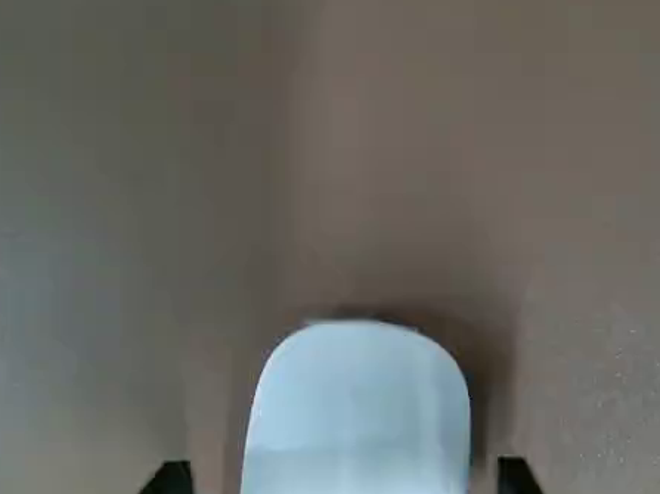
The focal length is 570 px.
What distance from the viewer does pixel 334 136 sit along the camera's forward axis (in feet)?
0.518

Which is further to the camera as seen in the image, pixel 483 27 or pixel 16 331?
pixel 16 331

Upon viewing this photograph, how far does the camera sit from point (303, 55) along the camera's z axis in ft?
0.517

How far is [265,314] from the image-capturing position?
0.163 meters

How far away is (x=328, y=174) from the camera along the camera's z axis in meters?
0.159

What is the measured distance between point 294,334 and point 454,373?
4.2 cm

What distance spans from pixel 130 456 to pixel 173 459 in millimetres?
13

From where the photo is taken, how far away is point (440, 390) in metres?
0.143

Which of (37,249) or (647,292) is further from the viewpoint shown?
(37,249)

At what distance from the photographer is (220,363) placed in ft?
0.544

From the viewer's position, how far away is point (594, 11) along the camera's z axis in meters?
0.147

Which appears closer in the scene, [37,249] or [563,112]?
[563,112]

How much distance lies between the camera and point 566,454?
155 millimetres

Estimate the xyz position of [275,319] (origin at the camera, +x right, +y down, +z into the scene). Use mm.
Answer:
(-15, 21, 163)

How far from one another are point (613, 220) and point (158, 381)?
0.446 ft

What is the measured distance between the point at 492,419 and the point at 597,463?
3.3 cm

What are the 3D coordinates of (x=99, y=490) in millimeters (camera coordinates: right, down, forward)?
(-68, 73, 173)

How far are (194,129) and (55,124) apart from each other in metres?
0.039

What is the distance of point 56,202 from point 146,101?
3.9cm

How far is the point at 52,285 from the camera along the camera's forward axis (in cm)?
17.1

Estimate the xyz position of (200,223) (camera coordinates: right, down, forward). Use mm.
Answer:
(-36, -6, 164)
